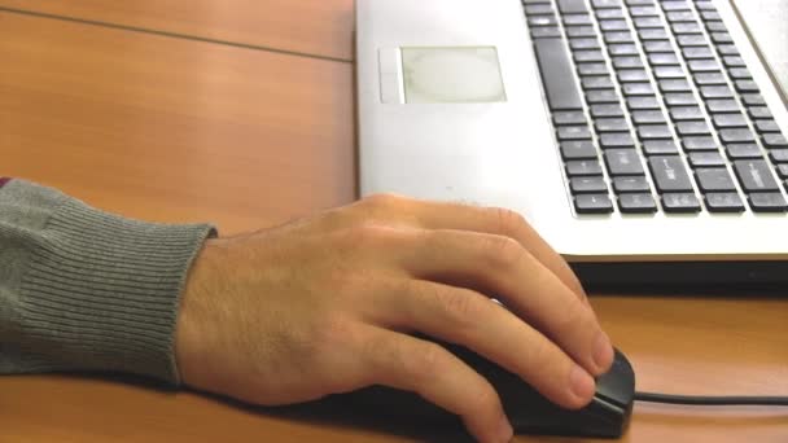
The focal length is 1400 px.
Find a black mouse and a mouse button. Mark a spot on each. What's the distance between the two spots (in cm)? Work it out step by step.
Black mouse: at (526, 402), depth ≈ 53.7 cm
Mouse button: at (617, 382), depth ≈ 53.9 cm
Difference across the image ≈ 3.6 cm
Depth difference = 53.9 - 53.7 = 0.2 cm
Total distance = √(difference across the image² + depth difference²) = √(3.6² + 0.2²) = 3.6 cm
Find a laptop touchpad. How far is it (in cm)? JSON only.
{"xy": [451, 75], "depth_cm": 71.2}
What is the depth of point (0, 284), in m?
0.56
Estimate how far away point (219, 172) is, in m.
0.66
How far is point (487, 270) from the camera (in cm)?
54.5
